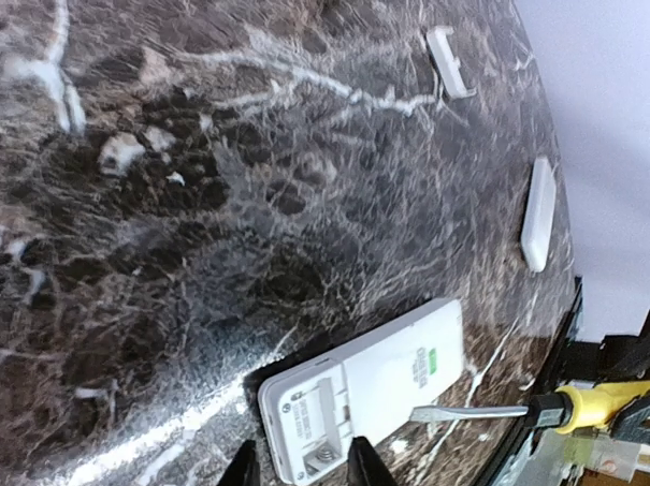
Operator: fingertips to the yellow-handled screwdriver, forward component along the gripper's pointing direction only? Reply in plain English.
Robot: About 0.9 centimeters.
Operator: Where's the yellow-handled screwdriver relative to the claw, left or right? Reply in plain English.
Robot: The answer is right.
